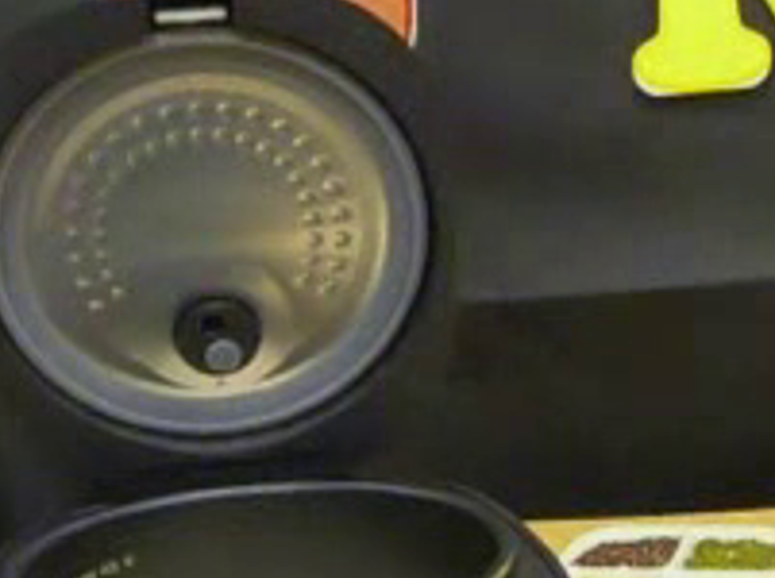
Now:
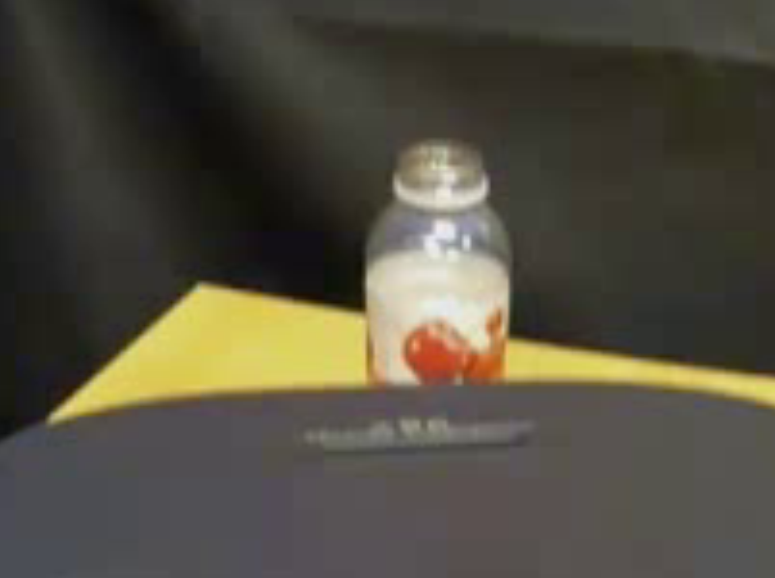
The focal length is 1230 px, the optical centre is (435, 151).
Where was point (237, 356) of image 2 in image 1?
hidden
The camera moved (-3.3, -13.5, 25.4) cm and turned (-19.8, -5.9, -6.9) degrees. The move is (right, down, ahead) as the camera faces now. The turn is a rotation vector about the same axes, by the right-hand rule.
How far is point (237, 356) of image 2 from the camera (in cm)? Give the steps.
In image 1: hidden, so can't triangulate
Estimated depth ≈ 70.4 cm
